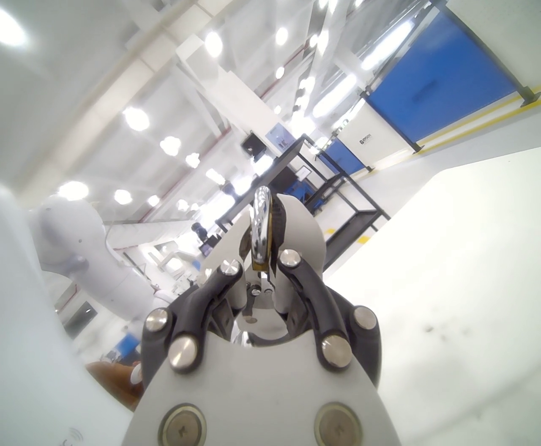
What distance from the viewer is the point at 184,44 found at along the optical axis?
275.6 centimetres

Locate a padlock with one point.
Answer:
(261, 230)

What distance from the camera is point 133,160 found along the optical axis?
3903 millimetres

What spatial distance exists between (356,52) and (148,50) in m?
4.866

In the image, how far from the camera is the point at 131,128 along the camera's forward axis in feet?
11.097

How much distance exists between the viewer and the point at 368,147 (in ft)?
11.299

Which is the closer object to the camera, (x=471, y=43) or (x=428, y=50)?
(x=471, y=43)

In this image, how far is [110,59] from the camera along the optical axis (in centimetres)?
253.0

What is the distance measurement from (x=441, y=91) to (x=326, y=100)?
3.774 metres

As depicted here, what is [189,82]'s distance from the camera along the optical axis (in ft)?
11.729

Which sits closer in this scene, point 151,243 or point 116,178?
point 116,178

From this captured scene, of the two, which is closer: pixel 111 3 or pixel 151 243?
pixel 111 3

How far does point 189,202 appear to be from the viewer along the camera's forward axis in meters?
5.790

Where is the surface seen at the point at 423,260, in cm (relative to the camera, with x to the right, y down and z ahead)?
(28.9, 8.7, 36.3)

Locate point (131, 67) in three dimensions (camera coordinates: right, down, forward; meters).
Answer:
(-1.925, -2.074, 2.734)

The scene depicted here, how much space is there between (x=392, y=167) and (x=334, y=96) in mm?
3131

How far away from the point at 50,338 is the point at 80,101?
3790mm

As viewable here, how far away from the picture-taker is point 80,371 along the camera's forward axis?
0.195m
